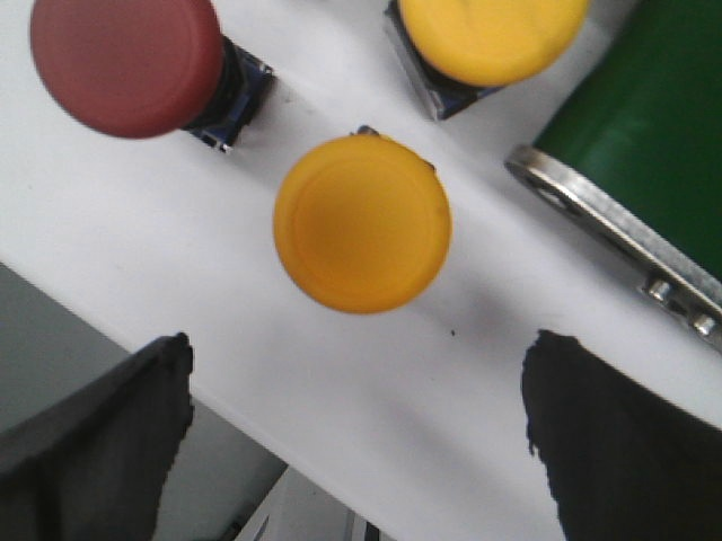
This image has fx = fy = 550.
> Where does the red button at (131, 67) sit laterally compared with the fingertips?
Left by 4.6 cm.
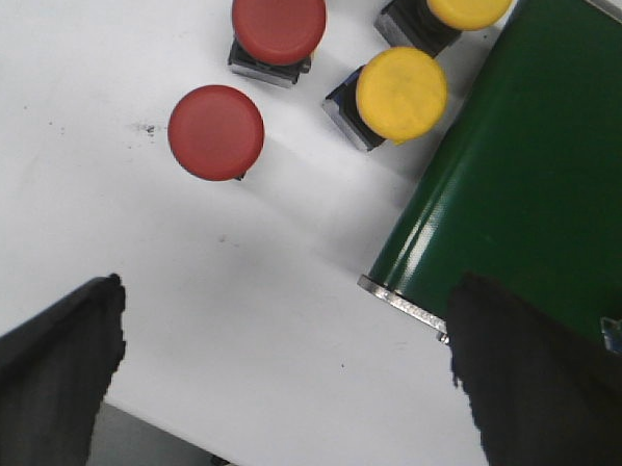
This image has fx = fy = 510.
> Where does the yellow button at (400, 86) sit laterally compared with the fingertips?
Right by 4.7 cm.
